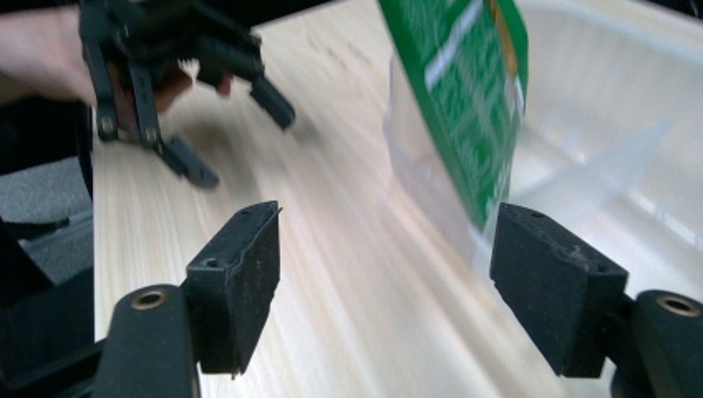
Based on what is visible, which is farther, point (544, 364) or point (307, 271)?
point (307, 271)

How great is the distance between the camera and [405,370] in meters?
0.19

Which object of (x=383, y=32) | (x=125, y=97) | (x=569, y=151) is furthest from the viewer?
(x=383, y=32)

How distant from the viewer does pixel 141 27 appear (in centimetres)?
21.3

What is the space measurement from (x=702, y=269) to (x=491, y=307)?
122 mm

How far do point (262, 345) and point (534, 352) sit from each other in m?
0.15

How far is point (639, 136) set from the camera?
0.20 m

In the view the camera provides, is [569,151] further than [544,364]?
Yes

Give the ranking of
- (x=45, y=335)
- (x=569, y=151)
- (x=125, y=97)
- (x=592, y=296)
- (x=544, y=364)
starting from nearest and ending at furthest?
(x=592, y=296) → (x=544, y=364) → (x=125, y=97) → (x=569, y=151) → (x=45, y=335)

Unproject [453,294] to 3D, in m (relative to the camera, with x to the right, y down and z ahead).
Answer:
(0.061, 0.057, 0.216)

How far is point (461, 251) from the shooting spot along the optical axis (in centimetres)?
22.0

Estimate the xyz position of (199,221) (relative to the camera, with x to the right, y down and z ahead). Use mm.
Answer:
(-115, 17, 274)

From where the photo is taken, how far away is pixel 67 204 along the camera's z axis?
1.15 meters

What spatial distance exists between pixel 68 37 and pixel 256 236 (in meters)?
0.25

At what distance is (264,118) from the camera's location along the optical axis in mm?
345

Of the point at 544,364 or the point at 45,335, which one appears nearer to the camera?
the point at 544,364

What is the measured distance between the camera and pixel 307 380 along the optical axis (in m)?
0.20

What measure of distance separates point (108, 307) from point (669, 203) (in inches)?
14.47

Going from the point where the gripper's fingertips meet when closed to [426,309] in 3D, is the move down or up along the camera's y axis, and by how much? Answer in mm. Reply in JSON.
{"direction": "down", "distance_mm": 59}

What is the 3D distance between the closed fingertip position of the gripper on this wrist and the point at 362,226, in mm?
143

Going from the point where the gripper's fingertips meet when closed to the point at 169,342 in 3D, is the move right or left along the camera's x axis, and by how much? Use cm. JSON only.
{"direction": "left", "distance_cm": 3.6}

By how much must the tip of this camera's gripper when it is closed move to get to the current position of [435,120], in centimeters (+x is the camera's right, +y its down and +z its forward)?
(2.8, -4.0, 4.3)

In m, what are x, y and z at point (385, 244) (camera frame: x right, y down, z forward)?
(0.023, 0.031, 0.242)

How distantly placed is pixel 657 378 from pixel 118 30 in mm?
274

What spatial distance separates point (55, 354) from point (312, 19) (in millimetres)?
441

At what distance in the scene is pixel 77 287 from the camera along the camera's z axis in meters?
0.33

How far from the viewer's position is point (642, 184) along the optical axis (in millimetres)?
237
